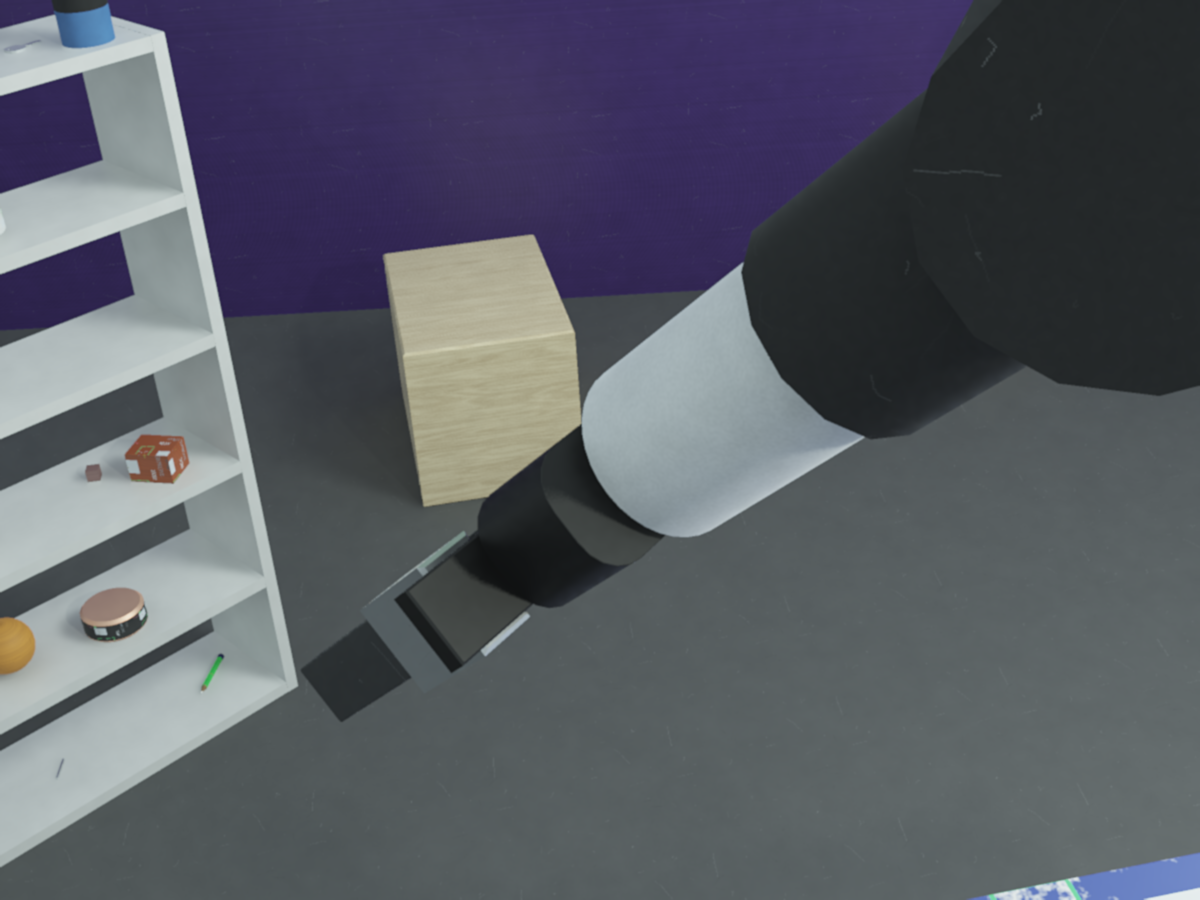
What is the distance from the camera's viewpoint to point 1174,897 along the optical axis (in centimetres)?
68.7

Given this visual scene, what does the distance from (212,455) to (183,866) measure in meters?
0.543

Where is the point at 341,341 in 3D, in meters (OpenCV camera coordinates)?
(-0.552, -0.232, 3.269)

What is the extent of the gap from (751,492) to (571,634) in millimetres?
2080

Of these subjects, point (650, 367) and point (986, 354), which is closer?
point (986, 354)

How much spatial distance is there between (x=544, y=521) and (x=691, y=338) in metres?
0.050

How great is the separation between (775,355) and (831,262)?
0.021 meters

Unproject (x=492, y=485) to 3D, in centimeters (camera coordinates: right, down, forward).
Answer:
(-18.9, 6.2, 269.5)

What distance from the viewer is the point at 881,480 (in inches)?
105.67

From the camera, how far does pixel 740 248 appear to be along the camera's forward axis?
333.2cm

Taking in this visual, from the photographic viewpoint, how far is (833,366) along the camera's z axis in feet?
0.855

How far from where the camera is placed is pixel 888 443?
2788 mm

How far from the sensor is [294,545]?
8.577ft

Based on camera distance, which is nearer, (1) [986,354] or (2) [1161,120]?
(2) [1161,120]

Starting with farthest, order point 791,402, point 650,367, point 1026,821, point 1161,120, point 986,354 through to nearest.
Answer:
point 1026,821
point 650,367
point 791,402
point 986,354
point 1161,120

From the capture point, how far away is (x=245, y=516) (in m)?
2.134

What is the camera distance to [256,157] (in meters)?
3.211

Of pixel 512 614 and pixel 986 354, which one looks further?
pixel 512 614

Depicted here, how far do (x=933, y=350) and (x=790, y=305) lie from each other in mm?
26

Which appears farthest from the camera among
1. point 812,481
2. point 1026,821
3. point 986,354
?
point 812,481

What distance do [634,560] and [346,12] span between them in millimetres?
2931

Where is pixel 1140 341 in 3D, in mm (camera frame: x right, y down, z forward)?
(76, -15, 216)

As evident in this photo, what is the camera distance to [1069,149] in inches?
8.10
